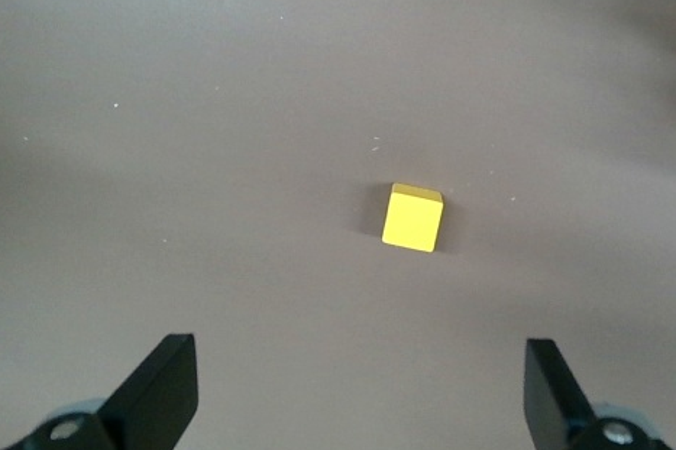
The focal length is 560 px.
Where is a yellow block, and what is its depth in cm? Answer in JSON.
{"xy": [414, 211], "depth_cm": 52.1}
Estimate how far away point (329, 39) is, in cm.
54.7
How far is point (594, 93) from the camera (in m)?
0.548
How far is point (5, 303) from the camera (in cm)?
59.3
